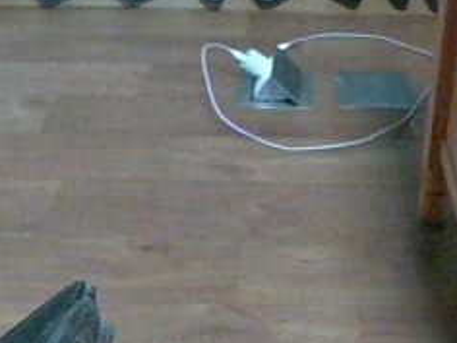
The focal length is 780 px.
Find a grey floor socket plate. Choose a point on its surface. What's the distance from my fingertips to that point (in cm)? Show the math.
Where the fingertips would meet: at (405, 323), depth ≈ 10.2 cm
Grey floor socket plate: at (363, 90), depth ≈ 124.4 cm
Forward = object depth - fingertip depth = 124.4 - 10.2 = 114.2 cm
Right of the fingertips ≈ 3.2 cm
Down from the fingertips ≈ -13.5 cm
Total distance = √(forward² + right² + down²) = √(114.2² + 3.2² + (-13.5)²) = 115.0 cm
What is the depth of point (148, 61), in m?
1.299
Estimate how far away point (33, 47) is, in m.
1.322
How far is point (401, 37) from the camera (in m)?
1.411
